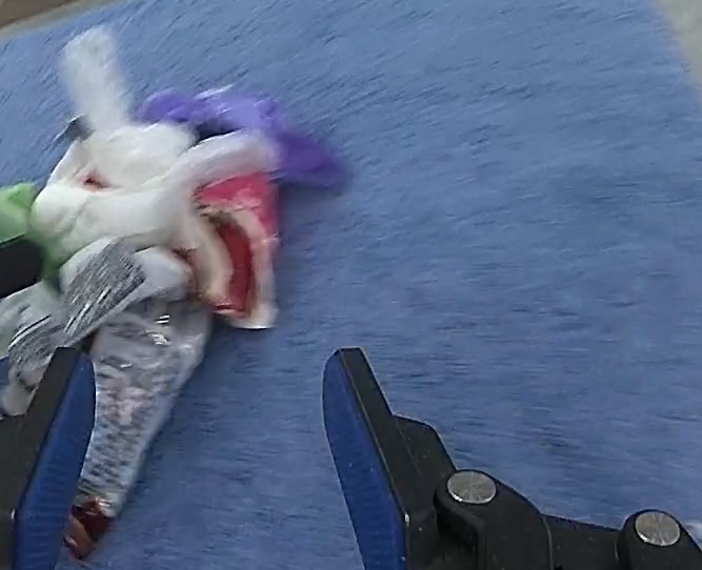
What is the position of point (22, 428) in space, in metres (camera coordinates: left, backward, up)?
(0.048, -0.088, -0.023)

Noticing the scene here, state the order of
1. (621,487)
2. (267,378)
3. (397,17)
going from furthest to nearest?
(397,17) → (267,378) → (621,487)

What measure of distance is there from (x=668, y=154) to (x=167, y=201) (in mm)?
190

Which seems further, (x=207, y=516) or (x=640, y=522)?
(x=207, y=516)

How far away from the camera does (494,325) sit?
0.21m

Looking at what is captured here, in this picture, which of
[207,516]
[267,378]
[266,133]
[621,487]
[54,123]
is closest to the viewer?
[621,487]

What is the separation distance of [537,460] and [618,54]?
7.35 inches

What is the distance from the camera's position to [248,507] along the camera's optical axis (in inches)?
7.59

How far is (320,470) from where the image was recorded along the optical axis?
0.20 meters

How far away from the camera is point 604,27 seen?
0.914ft

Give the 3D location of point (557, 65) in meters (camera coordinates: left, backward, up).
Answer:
(-0.097, -0.271, 0.094)

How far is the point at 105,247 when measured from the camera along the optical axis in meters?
0.20

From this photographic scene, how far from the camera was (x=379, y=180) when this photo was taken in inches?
10.25

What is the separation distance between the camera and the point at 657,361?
18.6cm

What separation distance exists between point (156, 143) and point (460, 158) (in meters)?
0.12

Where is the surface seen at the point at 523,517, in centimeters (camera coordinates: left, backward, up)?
(-2.3, -7.9, -3.0)

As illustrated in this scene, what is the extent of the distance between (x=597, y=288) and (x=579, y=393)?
0.04 m

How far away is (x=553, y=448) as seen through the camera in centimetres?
18.1

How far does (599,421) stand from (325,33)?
24.9 centimetres

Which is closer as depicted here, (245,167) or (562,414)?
(562,414)

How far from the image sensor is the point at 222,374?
225 millimetres

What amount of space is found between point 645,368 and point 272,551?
0.409 feet
